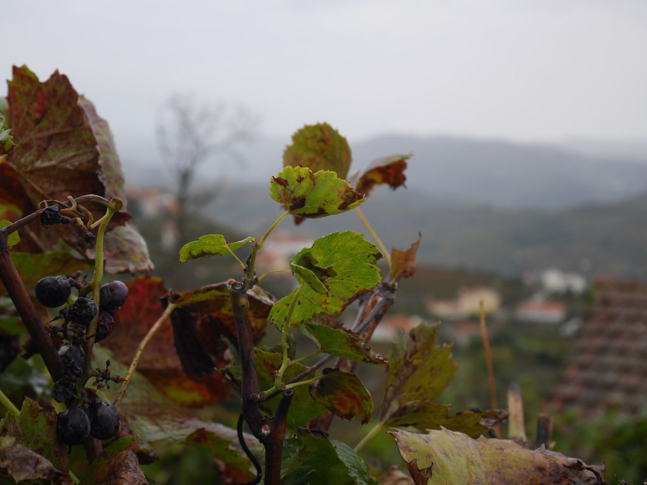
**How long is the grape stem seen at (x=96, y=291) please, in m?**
0.077 m.

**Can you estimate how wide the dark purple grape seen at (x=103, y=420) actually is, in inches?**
0.6 in.

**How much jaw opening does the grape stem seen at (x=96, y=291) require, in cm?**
0.4 cm.

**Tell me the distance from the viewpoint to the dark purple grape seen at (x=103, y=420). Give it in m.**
0.383 m.

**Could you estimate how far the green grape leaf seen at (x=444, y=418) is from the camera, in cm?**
43.8 cm.

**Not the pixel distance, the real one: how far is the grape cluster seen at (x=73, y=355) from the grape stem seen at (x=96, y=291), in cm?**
2.6 cm.

